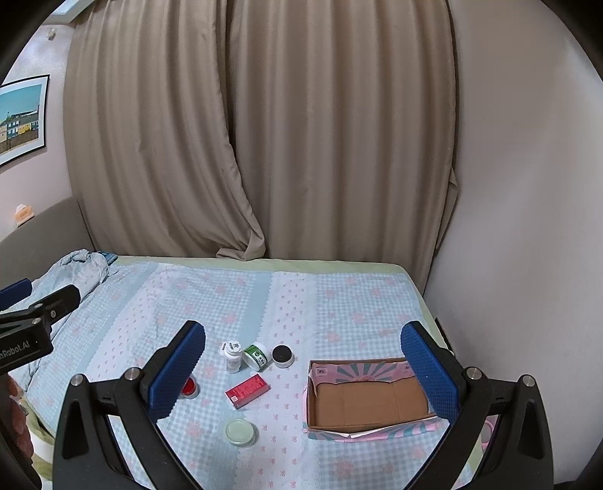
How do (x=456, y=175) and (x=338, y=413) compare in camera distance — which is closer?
(x=338, y=413)

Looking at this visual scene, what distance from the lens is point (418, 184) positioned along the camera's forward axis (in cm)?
83.9

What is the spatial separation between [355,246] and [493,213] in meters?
0.656

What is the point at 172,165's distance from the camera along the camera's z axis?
90.2cm

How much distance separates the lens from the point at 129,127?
2.598 ft

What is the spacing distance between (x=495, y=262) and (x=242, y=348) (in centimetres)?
84.3

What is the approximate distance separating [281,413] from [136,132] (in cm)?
131.9

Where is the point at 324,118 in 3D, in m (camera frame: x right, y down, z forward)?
(0.085, -0.542, 0.779)

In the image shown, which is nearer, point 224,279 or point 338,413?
point 338,413

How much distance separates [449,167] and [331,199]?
52.2 cm

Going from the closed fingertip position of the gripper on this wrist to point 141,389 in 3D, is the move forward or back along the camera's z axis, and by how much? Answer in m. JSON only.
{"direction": "back", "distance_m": 0.072}

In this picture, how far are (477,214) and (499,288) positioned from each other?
0.279 meters

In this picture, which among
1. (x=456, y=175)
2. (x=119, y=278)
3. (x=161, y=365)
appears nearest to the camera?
(x=161, y=365)

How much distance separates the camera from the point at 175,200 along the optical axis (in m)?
1.021

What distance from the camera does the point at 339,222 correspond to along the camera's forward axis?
1.021 m

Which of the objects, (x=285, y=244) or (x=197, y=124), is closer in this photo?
(x=197, y=124)

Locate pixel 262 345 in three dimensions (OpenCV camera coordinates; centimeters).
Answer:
(-11.9, 26.3, 65.3)

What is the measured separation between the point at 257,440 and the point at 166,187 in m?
1.153

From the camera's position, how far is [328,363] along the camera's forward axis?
497 millimetres

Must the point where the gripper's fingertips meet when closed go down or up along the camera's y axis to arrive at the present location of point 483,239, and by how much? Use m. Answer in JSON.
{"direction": "up", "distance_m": 0.099}

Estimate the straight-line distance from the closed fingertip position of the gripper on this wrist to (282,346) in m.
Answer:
0.525

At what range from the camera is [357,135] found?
2.670 ft

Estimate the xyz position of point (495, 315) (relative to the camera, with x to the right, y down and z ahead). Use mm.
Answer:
(615, 185, 527)

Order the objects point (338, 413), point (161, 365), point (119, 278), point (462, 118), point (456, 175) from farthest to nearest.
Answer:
1. point (119, 278)
2. point (456, 175)
3. point (462, 118)
4. point (338, 413)
5. point (161, 365)

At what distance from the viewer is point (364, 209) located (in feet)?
3.198

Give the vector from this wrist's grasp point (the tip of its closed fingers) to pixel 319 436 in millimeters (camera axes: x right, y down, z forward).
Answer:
(36, 347, 257)

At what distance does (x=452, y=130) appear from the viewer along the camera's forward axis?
656mm
